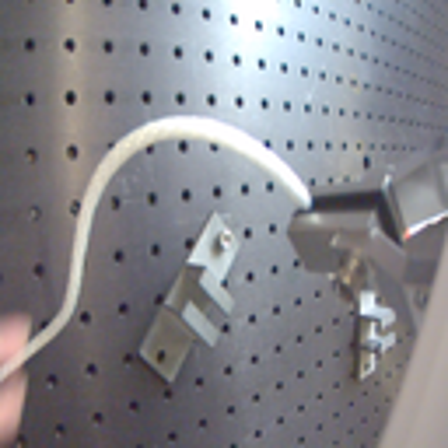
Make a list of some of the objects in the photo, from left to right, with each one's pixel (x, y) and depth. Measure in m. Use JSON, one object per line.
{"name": "metal bracket", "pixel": [176, 327], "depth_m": 0.234}
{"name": "metal bracket", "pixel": [372, 337], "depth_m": 0.359}

